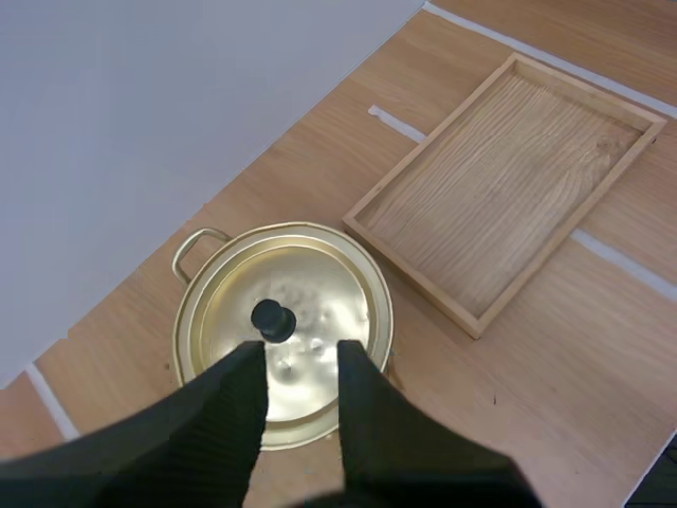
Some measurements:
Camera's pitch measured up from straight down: 27°
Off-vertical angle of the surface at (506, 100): 89°
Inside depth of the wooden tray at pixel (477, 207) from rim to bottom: 1.6 cm
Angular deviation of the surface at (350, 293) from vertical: 83°
